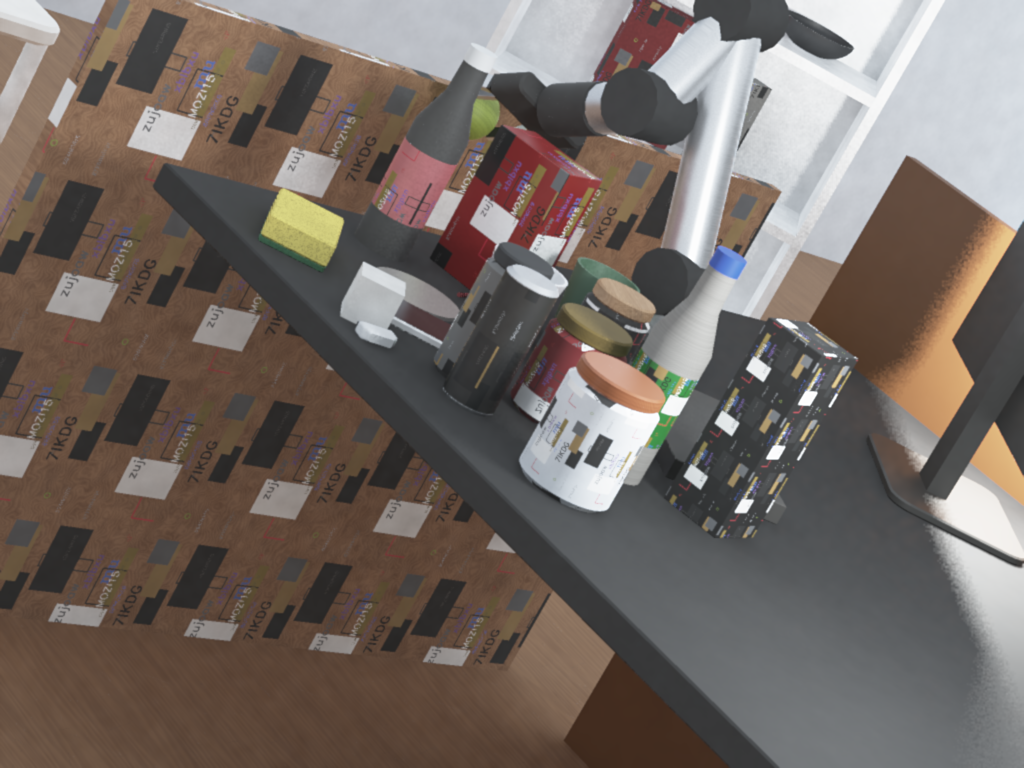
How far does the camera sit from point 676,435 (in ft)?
8.831

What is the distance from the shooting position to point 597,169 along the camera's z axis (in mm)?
3353

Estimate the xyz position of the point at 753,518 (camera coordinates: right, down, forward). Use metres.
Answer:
(0.224, 0.125, 2.569)

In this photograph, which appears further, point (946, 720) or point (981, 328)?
point (981, 328)

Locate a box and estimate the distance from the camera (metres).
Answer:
[760, 428], 2.510 metres

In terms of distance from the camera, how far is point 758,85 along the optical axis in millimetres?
4616

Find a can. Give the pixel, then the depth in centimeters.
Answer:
[500, 340], 248.1 centimeters

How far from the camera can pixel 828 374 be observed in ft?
8.233

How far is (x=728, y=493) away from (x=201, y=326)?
82.4cm

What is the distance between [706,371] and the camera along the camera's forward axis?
10.021 ft

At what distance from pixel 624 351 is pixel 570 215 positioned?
1.060 feet

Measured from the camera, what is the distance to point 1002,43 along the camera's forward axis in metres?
7.358

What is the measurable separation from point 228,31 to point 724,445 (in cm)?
75.8

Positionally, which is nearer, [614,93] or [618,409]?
[618,409]

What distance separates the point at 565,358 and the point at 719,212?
436 mm

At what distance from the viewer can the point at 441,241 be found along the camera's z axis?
2896 mm

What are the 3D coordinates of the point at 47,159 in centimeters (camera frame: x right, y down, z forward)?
(-48.1, -23.3, 287.1)

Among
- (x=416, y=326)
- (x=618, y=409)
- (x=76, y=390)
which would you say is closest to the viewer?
(x=618, y=409)

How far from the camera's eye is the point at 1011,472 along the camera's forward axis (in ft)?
10.638
